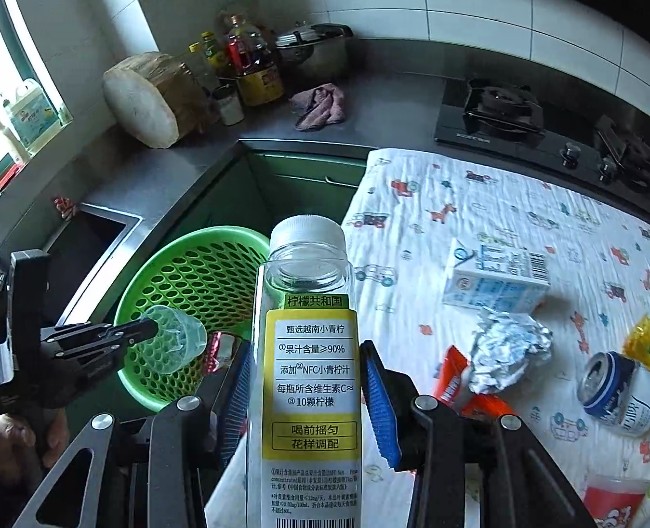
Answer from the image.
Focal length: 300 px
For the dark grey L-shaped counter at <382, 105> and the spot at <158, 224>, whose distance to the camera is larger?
dark grey L-shaped counter at <382, 105>
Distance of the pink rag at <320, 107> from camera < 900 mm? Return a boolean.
true
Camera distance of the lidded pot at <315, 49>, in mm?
663
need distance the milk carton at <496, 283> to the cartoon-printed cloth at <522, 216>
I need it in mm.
185
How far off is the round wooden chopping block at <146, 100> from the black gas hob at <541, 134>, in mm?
935
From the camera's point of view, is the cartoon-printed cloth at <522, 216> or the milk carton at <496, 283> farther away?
cartoon-printed cloth
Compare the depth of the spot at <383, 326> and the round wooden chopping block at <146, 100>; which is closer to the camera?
spot at <383, 326>
